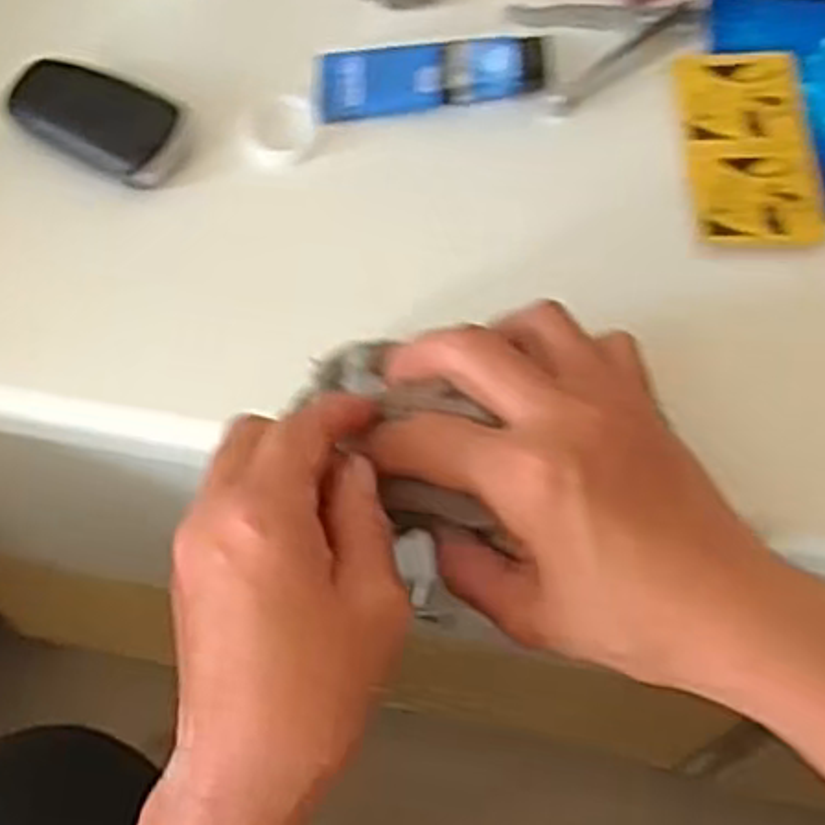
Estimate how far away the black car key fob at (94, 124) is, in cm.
47.9
